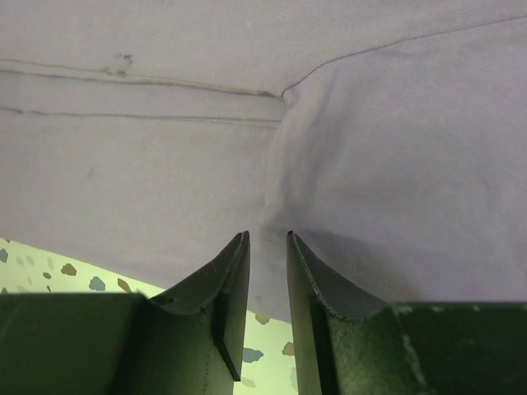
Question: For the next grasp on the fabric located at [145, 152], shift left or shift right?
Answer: left

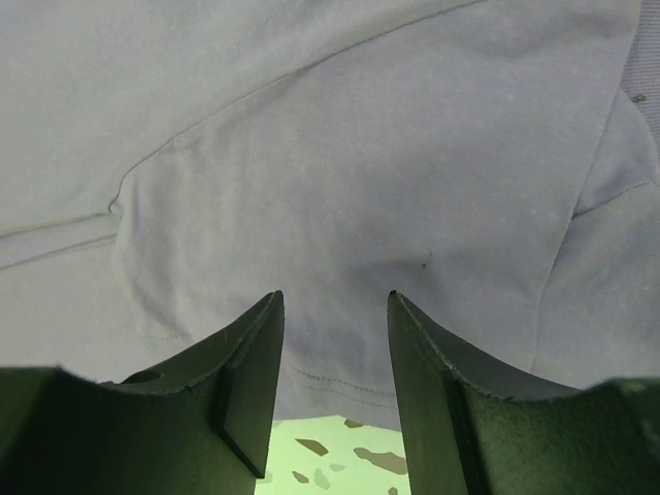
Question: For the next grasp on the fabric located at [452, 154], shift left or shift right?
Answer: right

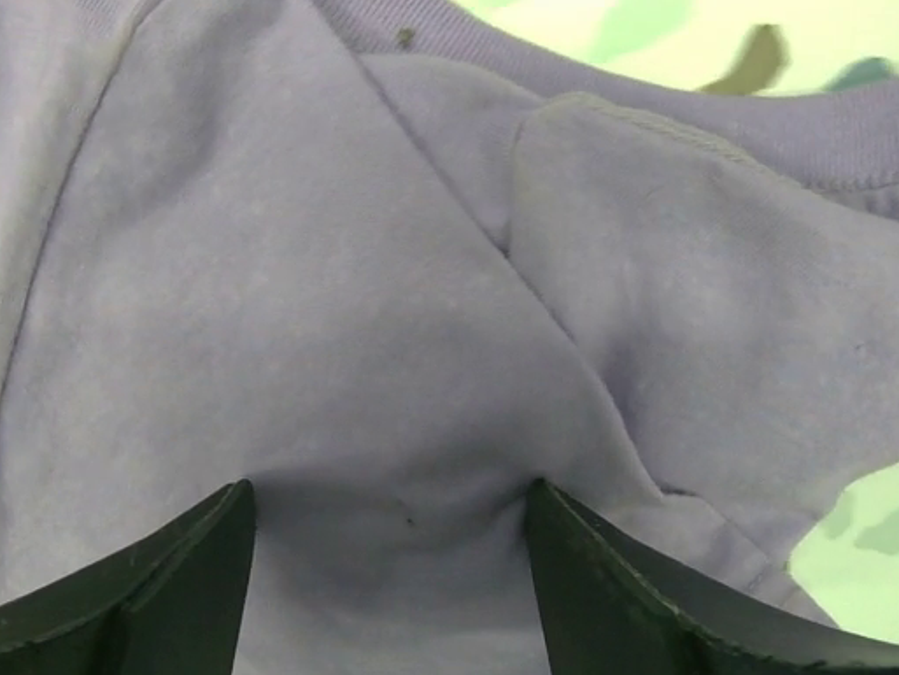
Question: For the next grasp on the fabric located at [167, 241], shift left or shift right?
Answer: left

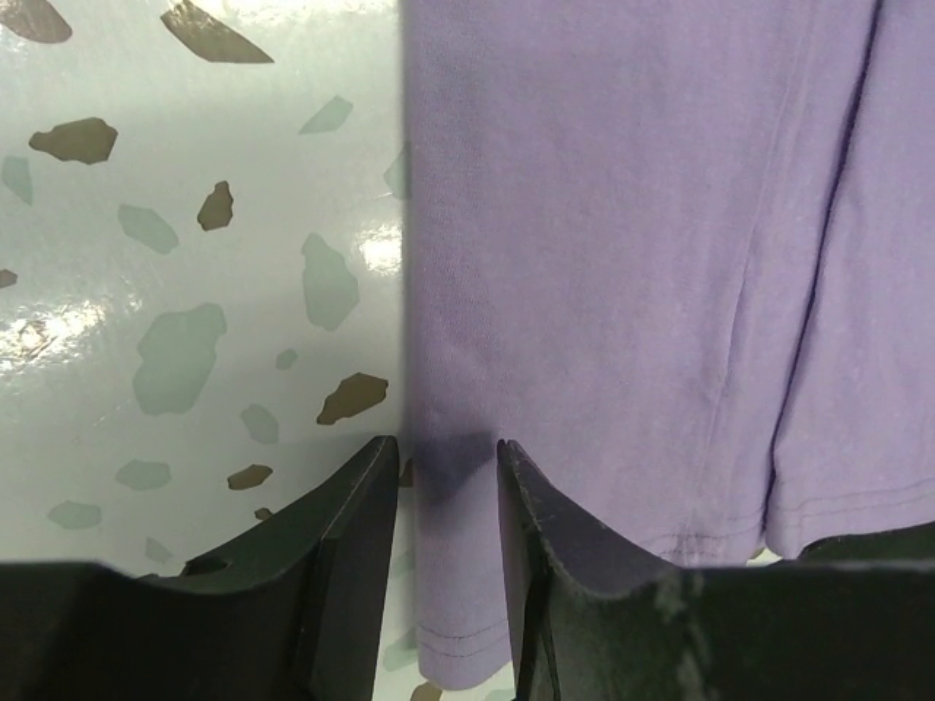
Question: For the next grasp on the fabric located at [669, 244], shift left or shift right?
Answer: right

